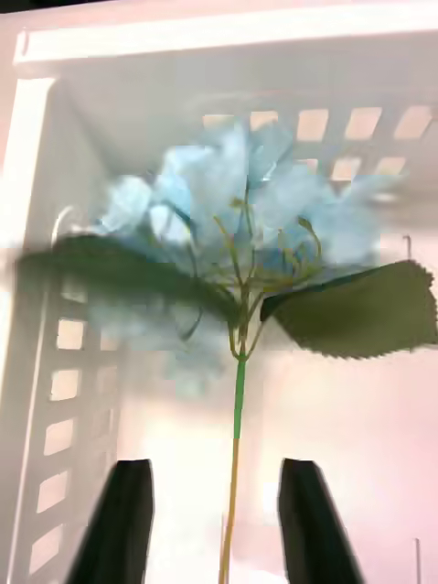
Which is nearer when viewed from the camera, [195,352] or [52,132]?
[52,132]

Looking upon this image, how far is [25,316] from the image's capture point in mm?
154

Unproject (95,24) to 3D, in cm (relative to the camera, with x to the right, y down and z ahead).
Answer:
(-11.0, -23.9, 31.6)

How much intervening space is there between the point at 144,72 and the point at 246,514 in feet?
0.834

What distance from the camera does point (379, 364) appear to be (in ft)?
0.754

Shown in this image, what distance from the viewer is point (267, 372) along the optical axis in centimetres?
23.9

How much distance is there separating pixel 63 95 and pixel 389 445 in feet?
0.879

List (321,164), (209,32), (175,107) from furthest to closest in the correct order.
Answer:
(321,164), (175,107), (209,32)

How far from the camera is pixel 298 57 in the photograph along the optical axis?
153 millimetres

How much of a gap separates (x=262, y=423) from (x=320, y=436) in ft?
0.121

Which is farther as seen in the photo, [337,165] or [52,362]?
[337,165]

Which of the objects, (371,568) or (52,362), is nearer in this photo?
(52,362)

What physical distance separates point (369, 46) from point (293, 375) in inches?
7.13

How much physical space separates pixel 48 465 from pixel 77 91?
7.18 inches

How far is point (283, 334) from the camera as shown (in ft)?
0.794

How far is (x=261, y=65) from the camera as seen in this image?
0.157 metres

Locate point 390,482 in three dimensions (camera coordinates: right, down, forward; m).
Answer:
(0.104, 0.116, 0.215)

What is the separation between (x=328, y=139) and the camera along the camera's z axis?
0.199 m

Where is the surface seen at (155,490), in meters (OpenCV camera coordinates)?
(-0.041, 0.130, 0.234)

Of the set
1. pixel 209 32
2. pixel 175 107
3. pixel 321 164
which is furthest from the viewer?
pixel 321 164

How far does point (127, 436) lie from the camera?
24.0 cm

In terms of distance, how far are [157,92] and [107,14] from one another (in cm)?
21.8

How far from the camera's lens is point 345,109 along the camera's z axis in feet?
0.585
